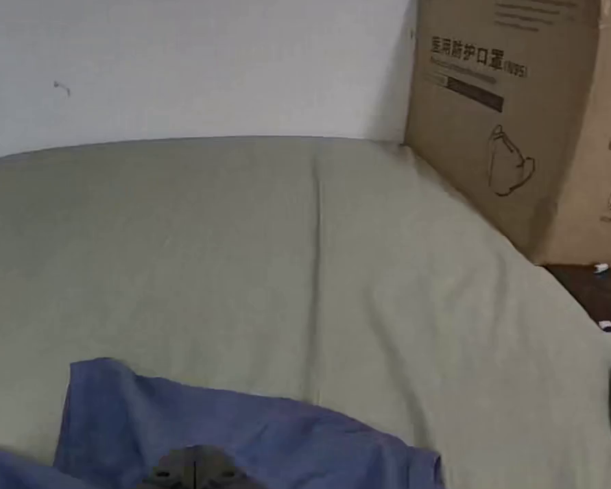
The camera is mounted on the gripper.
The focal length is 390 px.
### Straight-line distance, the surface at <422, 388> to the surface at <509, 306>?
The surface at <422, 388> and the surface at <509, 306> are 220 mm apart.

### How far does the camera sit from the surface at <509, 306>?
The surface at <509, 306> has a depth from the camera of 491 mm.

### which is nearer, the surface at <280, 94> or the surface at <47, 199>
Looking at the surface at <280, 94> and the surface at <47, 199>, what sits nearer the lens is the surface at <47, 199>.

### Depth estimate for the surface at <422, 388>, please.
The z-distance from the camera to the surface at <422, 388> is 355 mm.

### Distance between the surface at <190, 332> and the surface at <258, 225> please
The straight-line distance between the surface at <190, 332> and the surface at <258, 225> is 242 mm.

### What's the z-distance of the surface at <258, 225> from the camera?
The distance between the lens and the surface at <258, 225> is 580 mm.

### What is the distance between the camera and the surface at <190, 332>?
The depth of the surface at <190, 332> is 374 mm.

